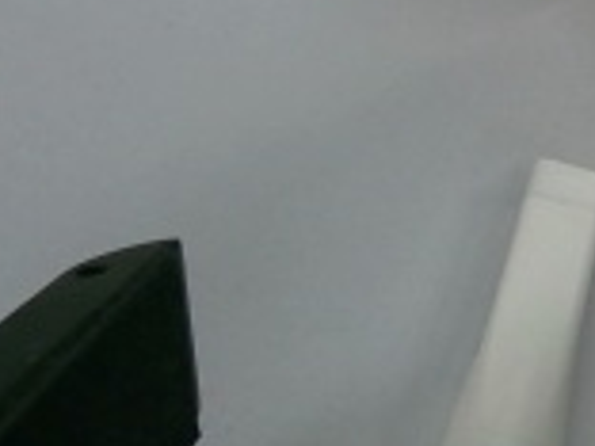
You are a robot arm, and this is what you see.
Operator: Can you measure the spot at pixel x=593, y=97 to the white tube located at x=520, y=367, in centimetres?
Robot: 9.8 cm
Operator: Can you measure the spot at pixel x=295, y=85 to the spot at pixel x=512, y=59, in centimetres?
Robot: 6.4 cm
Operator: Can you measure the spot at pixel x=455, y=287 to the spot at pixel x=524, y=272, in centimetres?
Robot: 2.5 cm
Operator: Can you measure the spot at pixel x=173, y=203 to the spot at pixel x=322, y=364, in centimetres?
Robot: 5.9 cm
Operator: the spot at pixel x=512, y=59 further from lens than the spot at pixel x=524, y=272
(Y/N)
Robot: Y
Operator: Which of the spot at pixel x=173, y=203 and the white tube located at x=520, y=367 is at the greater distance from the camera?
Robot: The spot at pixel x=173, y=203
